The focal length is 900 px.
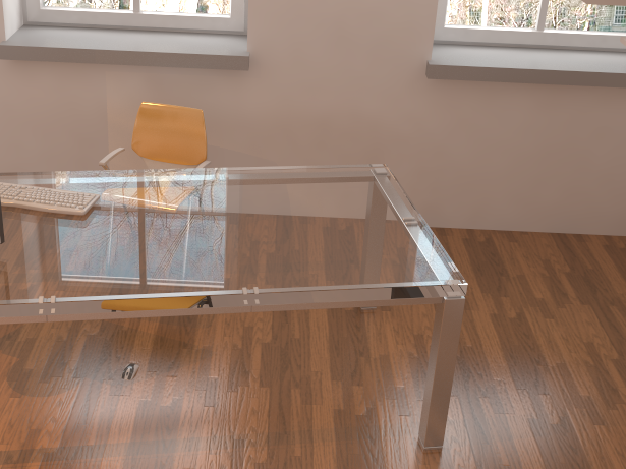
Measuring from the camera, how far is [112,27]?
200 inches

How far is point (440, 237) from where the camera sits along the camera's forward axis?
5.21m

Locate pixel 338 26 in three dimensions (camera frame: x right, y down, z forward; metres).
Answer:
(0.13, -1.10, 4.76)

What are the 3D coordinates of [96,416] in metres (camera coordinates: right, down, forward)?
(-0.87, 0.73, 3.62)

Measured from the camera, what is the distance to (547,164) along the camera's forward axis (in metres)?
5.15

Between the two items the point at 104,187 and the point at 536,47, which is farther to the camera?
the point at 536,47

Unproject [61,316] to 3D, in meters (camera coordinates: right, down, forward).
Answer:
(-0.85, 0.28, 3.02)

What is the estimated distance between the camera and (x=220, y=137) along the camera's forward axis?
5.04m

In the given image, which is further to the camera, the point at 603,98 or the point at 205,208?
the point at 603,98

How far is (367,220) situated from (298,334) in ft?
2.74

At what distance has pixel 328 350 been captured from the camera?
4.14m

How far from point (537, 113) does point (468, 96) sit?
401mm

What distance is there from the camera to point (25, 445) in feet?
11.3

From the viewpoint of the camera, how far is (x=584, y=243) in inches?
207

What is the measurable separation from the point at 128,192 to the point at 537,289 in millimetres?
2229

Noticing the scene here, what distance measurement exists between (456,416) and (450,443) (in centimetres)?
17

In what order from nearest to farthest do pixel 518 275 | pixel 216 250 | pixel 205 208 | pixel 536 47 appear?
pixel 216 250 → pixel 205 208 → pixel 518 275 → pixel 536 47

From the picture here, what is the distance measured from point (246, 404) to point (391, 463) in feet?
2.13

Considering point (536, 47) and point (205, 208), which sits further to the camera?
point (536, 47)

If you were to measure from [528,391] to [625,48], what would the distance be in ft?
7.51

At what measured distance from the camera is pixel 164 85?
4893 millimetres

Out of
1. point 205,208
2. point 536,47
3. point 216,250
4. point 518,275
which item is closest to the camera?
point 216,250

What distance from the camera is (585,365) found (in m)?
4.17
